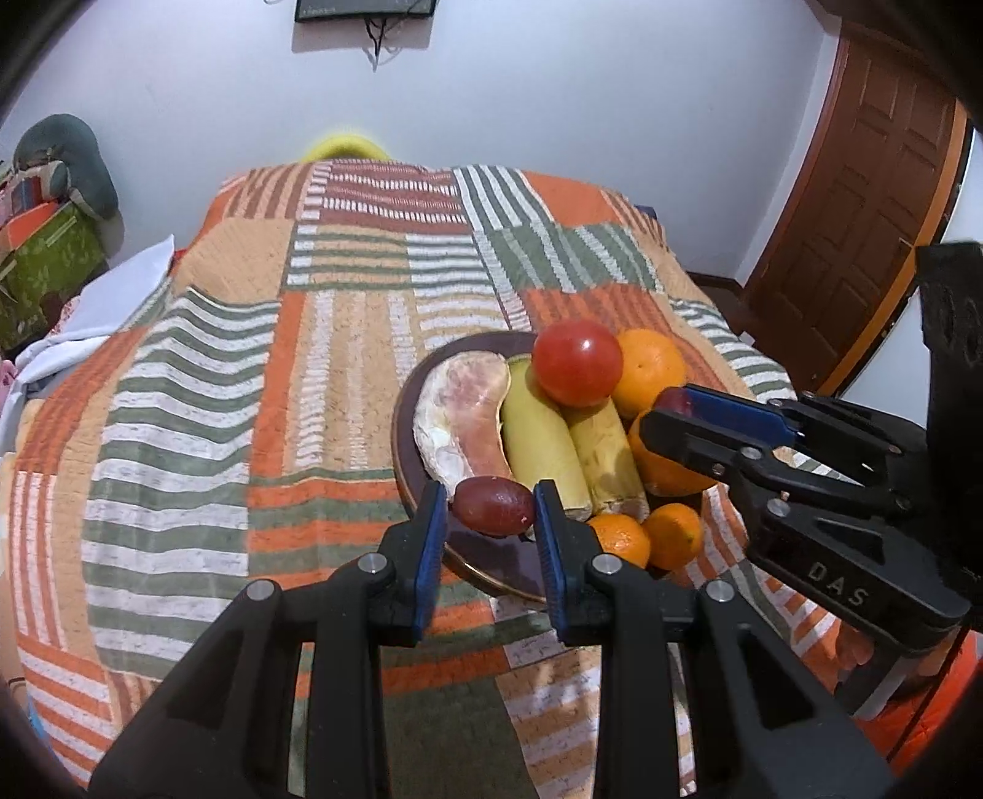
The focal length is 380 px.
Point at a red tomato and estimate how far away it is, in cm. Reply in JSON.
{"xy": [576, 363], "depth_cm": 18.3}
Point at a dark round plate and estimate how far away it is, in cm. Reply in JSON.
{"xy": [491, 574], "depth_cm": 14.9}
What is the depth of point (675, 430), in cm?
12.8
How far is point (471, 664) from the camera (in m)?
0.137
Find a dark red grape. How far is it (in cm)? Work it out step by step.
Position in the image: (493, 504)
Edge pixels: (488, 537), (497, 476)
Apparent span = √((497 − 488)² + (537 − 476)²) = 62 px
Physical span ≈ 2.0 cm
Depth = focal length × physical span ÷ apparent span = 380 × 2.0 ÷ 62 = 12.3 cm
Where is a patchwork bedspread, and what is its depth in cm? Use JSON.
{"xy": [245, 368], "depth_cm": 21.8}
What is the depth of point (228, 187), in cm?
38.9
